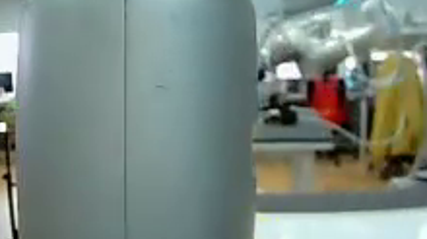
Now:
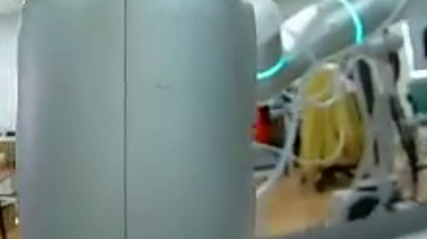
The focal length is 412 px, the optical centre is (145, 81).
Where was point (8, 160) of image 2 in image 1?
hidden
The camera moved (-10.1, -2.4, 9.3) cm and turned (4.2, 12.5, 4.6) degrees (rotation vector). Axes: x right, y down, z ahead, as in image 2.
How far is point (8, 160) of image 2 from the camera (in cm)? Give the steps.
Same point in image 1: hidden, so can't triangulate
Estimated depth: about 240.7 cm
